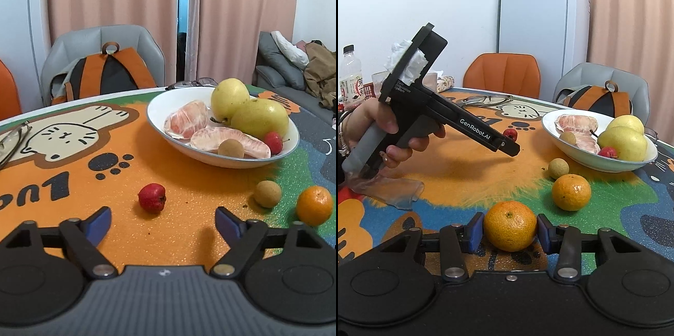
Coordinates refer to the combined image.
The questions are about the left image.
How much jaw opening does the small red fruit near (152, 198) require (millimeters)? Maybe 24 mm.
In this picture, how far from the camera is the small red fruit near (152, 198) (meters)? It's about 0.166 m away.
